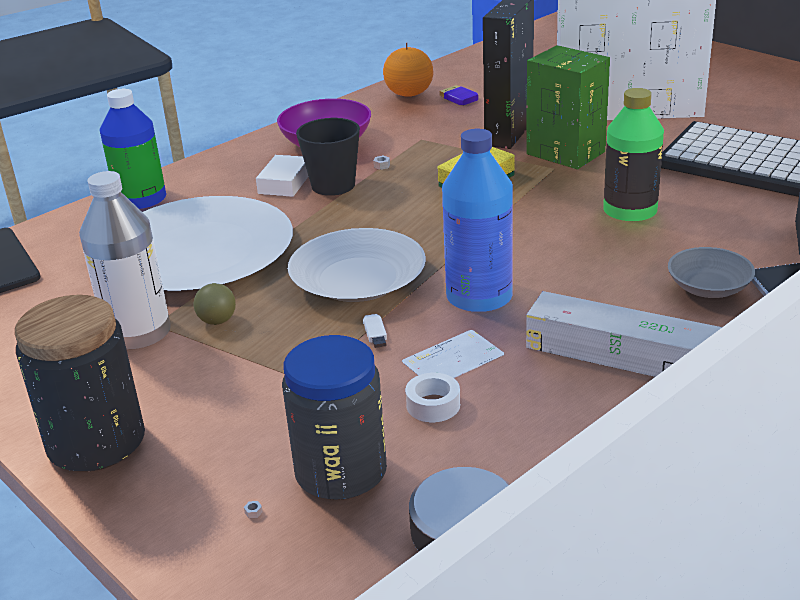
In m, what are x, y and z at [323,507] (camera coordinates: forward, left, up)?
(0.888, 0.062, -0.169)

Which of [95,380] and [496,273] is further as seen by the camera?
[496,273]

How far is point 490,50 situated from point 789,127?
1.381ft

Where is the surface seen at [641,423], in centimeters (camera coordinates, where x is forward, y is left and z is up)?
(68.7, -15.2, -7.8)

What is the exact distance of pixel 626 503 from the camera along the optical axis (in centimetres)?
71.4

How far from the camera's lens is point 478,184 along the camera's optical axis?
105.1 cm

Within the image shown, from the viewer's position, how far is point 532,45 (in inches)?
57.06

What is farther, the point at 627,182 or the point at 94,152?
the point at 94,152

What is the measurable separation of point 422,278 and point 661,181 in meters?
0.362

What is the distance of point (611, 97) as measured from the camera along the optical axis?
58.56 inches

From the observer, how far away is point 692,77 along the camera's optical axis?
1.468 m

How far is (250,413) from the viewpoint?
3.275 ft

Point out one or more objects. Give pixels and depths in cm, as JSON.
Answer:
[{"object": "plate", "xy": [356, 264], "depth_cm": 120.4}, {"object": "plug", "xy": [375, 330], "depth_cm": 108.7}]

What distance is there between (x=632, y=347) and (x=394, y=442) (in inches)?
9.43

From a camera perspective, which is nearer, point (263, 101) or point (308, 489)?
point (308, 489)

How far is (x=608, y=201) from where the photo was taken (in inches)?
49.95

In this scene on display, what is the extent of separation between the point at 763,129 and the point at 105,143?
0.855 metres

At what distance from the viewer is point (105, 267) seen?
104.5cm
